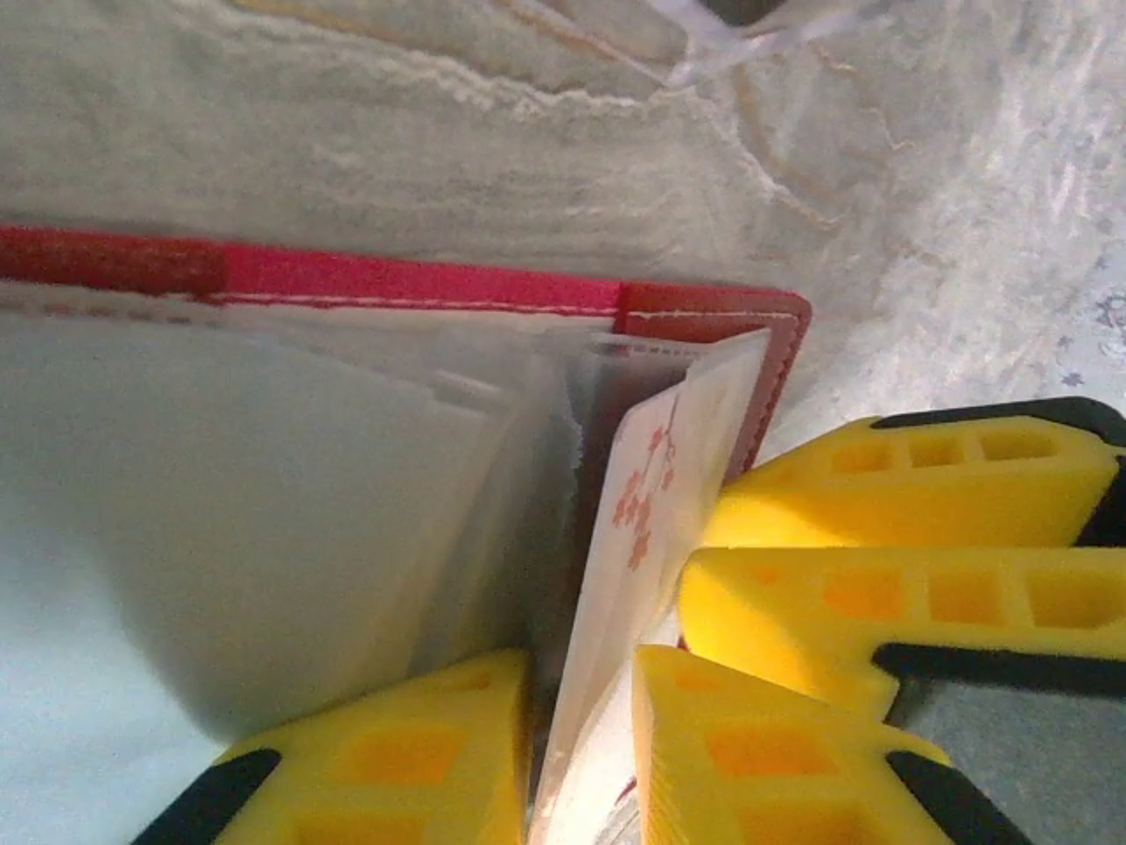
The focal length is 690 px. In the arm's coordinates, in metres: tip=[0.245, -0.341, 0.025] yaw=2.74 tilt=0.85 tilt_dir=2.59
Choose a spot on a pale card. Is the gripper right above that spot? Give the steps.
Pale card: at (660, 477)
Where the gripper would land: (581, 683)
Gap right in the image ≈ 0.020 m
Gap up in the image ≈ 0.023 m
Image right, in the arm's axes = (cos(yaw), sin(yaw)) = (cos(2.74), sin(2.74)) = (-0.920, 0.391)
Image up, in the arm's axes = (-sin(yaw), cos(yaw)) = (-0.391, -0.920)
Move = gap right × image right + gap up × image up = 0.020 × (-0.920, 0.391) + 0.023 × (-0.391, -0.920) = (-0.027, -0.013) m
Goal = tip + move = (0.245, -0.341) + (-0.027, -0.013) = (0.218, -0.354) m
Length of the move = √((-0.027)² + (-0.013)²) = 0.030 m
Lined up (within 0.02 m)? 0.030 ≥ 0.02, so no
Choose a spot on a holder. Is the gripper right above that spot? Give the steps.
Holder: at (704, 317)
Where the gripper would land: (581, 683)
Gap right in the image ≈ 0.037 m
Gap up in the image ≈ 0.039 m
Image right, in the arm's axes = (cos(yaw), sin(yaw)) = (cos(2.74), sin(2.74)) = (-0.920, 0.391)
Image up, in the arm's axes = (-sin(yaw), cos(yaw)) = (-0.391, -0.920)
Move = gap right × image right + gap up × image up = 0.037 × (-0.920, 0.391) + 0.039 × (-0.391, -0.920) = (-0.049, -0.021) m
Goal = tip + move = (0.245, -0.341) + (-0.049, -0.021) = (0.196, -0.362) m
Length of the move = √((-0.049)² + (-0.021)²) = 0.053 m
Lined up (within 0.02 m)? 0.053 ≥ 0.02, so no
